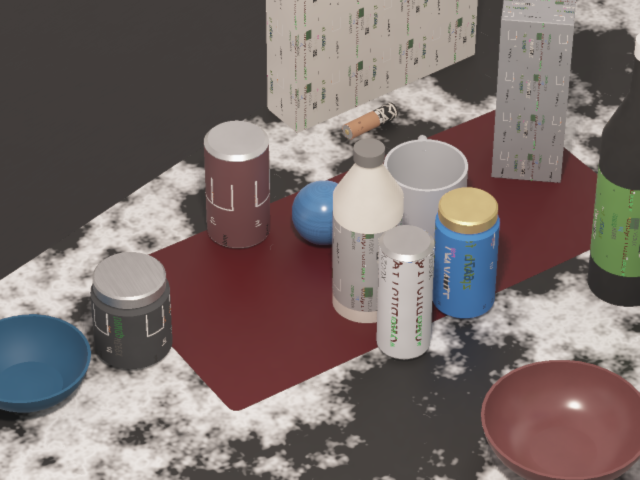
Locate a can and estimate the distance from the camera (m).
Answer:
(237,184), 2.373 m

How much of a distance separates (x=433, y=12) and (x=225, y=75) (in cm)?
147.3

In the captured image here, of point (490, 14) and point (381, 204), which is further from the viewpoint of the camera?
point (490, 14)

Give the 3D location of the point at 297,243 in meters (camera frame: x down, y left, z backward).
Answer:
(0.004, 0.023, -2.439)

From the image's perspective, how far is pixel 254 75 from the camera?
4.06 meters

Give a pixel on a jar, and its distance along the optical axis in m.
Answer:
(131, 310), 2.242 m

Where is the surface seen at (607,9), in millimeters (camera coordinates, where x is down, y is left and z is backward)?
(-271, -339, -2768)

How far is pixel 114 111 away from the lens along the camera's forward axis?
3978 millimetres

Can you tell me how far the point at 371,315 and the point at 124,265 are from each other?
255mm

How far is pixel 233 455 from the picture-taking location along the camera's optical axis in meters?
2.20

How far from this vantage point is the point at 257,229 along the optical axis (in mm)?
2420

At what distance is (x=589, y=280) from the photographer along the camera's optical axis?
2.38 metres

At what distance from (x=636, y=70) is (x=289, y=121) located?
0.50 meters

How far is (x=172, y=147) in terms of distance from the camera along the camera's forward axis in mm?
3903

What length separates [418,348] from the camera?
2.29 m

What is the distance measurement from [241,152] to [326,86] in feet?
0.80

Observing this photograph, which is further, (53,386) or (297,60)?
(297,60)

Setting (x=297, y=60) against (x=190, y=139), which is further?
(x=190, y=139)

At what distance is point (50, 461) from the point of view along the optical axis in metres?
2.20
